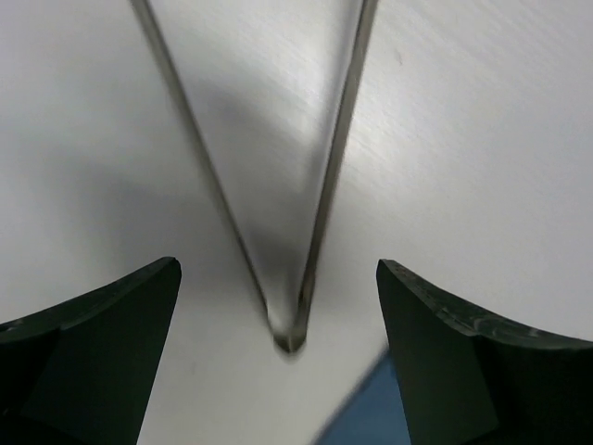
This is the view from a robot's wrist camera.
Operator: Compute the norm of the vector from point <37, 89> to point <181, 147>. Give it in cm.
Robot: 6.9 centimeters
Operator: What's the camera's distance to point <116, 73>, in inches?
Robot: 6.6 inches
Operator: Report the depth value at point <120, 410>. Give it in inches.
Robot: 4.0 inches
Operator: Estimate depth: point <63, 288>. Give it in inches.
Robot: 7.9 inches
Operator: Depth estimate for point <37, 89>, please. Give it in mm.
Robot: 167 millimeters
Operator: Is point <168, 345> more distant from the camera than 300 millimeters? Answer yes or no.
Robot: no
